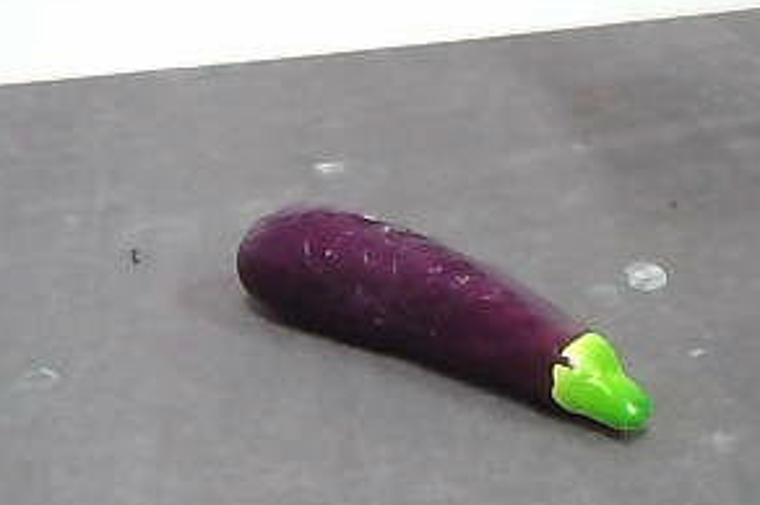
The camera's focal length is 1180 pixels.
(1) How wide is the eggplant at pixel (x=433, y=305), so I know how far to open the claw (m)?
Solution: 0.039 metres
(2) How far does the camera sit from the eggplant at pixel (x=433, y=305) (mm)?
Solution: 388 millimetres
